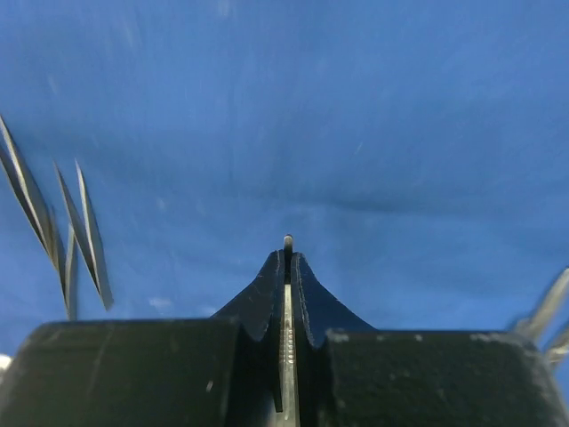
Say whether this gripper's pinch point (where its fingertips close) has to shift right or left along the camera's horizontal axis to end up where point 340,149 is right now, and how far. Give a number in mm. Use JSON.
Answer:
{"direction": "right", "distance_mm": 24}

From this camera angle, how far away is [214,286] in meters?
0.241

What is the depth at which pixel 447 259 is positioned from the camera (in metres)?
0.187

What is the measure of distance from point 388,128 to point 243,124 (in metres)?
0.067

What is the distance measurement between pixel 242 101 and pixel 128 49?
0.190ft

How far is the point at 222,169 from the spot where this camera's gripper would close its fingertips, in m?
0.065

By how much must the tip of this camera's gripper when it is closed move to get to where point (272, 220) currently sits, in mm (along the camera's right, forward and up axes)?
(-9, 47, 17)

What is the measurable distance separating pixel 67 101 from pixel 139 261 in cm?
11.0

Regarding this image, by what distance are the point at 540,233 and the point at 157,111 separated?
0.197 metres

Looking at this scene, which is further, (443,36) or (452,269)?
(452,269)

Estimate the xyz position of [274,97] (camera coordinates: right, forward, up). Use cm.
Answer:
(-0.8, 15.8, 5.5)

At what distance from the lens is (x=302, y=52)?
14.6cm

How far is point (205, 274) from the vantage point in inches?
9.26

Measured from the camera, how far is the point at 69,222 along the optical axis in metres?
0.236

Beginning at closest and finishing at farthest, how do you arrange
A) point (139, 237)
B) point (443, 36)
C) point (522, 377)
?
point (522, 377), point (443, 36), point (139, 237)

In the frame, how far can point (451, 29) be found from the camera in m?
0.132

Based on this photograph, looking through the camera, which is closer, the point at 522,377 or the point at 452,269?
the point at 522,377

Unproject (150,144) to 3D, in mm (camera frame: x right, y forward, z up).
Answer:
(-74, 183, 39)

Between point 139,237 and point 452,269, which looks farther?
point 139,237

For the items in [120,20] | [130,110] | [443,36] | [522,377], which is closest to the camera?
[522,377]

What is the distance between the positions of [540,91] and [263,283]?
13.1 centimetres

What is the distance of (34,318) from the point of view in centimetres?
31.7

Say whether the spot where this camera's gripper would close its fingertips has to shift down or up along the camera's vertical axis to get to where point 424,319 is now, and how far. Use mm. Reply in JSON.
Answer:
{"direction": "down", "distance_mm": 45}

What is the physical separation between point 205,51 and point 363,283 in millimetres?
149

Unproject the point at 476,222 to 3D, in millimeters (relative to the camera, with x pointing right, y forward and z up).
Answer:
(91, 171, -2)

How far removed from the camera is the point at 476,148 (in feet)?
0.498

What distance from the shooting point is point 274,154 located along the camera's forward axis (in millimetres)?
172
